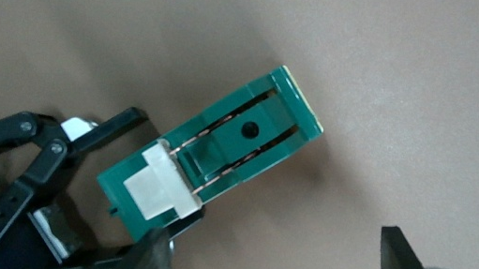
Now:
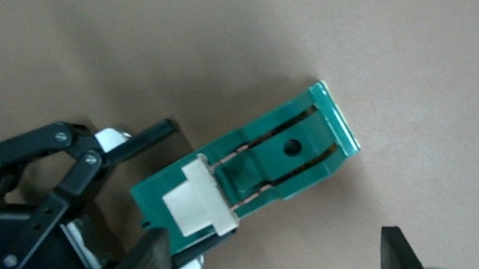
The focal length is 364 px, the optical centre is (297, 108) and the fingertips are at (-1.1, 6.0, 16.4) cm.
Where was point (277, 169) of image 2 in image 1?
[237, 151]
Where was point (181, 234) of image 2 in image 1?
[143, 218]
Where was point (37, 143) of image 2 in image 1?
[3, 133]
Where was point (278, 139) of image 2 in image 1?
[236, 122]
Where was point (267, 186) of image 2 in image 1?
[229, 169]
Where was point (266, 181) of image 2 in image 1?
[228, 164]
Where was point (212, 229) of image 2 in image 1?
[174, 212]
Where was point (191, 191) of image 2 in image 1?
[152, 176]
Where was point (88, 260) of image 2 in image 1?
[55, 247]
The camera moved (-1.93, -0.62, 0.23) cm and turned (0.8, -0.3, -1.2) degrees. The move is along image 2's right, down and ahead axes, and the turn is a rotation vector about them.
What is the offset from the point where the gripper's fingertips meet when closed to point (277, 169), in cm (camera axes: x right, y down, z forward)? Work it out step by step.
Match in image 1: (237, 151)
Lens distortion: small
Corrected for the turn = (237, 151) rotated by (-0.8, 0.3, 1.2) degrees = (238, 155)
Disparity in x = 238 − 277 = -39 px
Pixels from centre = 238 − 297 = -59 px
Depth = (focal length × move right − pixels from centre × move ahead) ÷ disparity = (364 × (-1.93) − (-59) × 0.23) ÷ (-39) = (-702.52 − (-13.57)) ÷ (-39) = -688.95 ÷ (-39) = 17.7 cm
Right of the camera = (x − centre x) × depth ÷ focal length = (277 − 297) × 17.7 ÷ 364 = -1.0 cm
Down from the camera = (y − centre y) × depth ÷ focal length = (169 − 108) × 17.7 ÷ 364 = 3.0 cm
Offset = (right, down, depth) − fingertips = (-1.0, 3.0, 17.7) − (-1.1, 6.0, 16.4) = (0.1, -3.0, 1.3) cm
Between the fingers? no
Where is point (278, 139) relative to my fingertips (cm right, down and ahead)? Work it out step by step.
Match in image 1: (236, 122)
Lens distortion: small
Corrected for the turn = (236, 122) rotated by (-0.8, 0.3, 1.2) degrees = (238, 126)
Disparity in x = 238 − 278 = -40 px
Pixels from centre = 238 − 297 = -59 px
Depth = (focal length × move right − pixels from centre × move ahead) ÷ disparity = (364 × (-1.93) − (-59) × 0.23) ÷ (-40) = (-702.52 − (-13.57)) ÷ (-40) = -688.95 ÷ (-40) = 17.2 cm
Right of the camera = (x − centre x) × depth ÷ focal length = (278 − 297) × 17.2 ÷ 364 = -0.9 cm
Down from the camera = (y − centre y) × depth ÷ focal length = (139 − 108) × 17.2 ÷ 364 = 1.5 cm
Offset = (right, down, depth) − fingertips = (-0.9, 1.5, 17.2) − (-1.1, 6.0, 16.4) = (0.2, -4.5, 0.8) cm
Between the fingers? no
